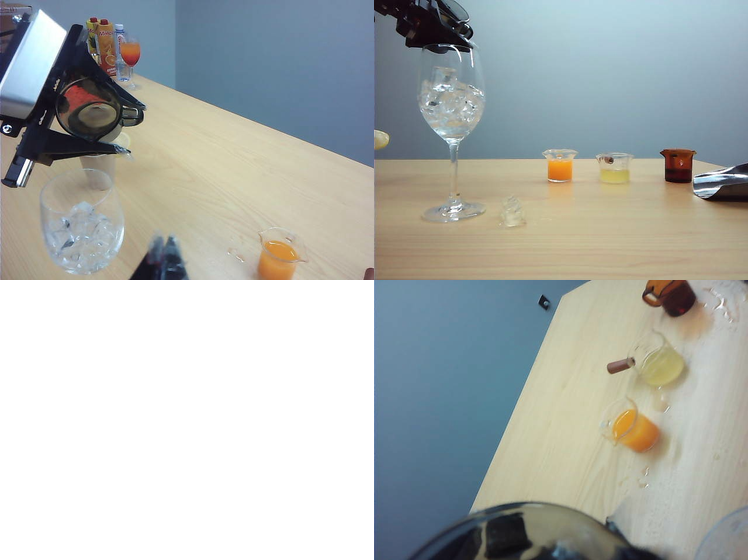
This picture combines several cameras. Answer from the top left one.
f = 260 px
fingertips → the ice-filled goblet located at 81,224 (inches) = 7.5
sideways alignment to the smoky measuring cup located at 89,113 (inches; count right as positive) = -3.7
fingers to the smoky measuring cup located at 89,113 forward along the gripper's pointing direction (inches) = 6.7
